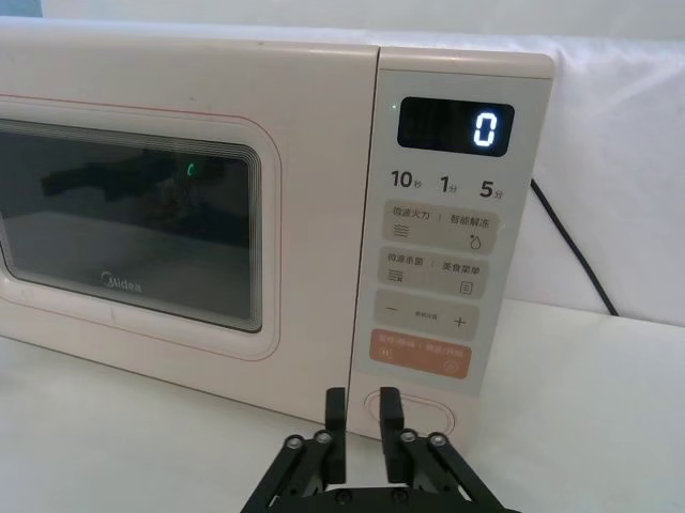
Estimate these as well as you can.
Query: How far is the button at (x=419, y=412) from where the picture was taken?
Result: 0.266 metres
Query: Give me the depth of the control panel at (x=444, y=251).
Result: 0.224 metres
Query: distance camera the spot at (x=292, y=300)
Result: 0.264 metres
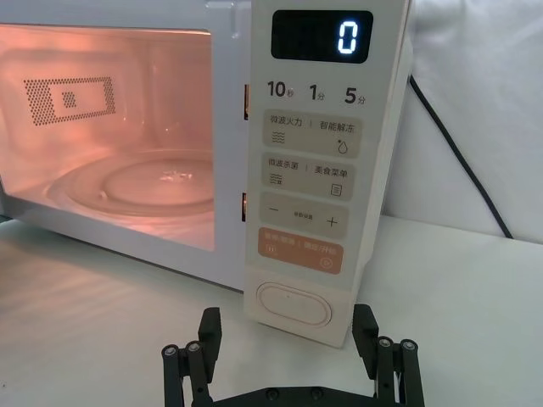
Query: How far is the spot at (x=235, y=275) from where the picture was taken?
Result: 0.259 metres
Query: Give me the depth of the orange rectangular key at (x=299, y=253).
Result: 0.226 metres
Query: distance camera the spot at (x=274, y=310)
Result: 0.254 metres
